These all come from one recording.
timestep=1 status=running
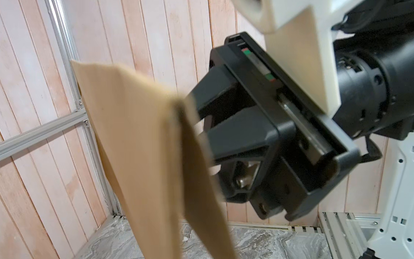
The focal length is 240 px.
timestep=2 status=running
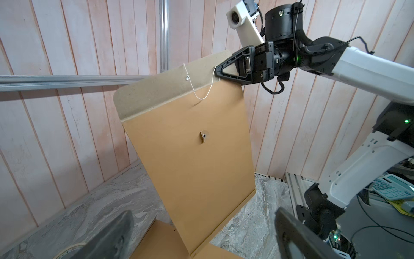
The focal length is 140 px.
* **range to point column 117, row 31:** 55.8 centimeters
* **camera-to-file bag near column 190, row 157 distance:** 25.8 centimeters
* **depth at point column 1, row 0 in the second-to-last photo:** 58.6 centimeters
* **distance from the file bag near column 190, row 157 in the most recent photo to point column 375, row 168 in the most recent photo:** 44.9 centimeters
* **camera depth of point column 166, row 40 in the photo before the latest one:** 72.2 centimeters
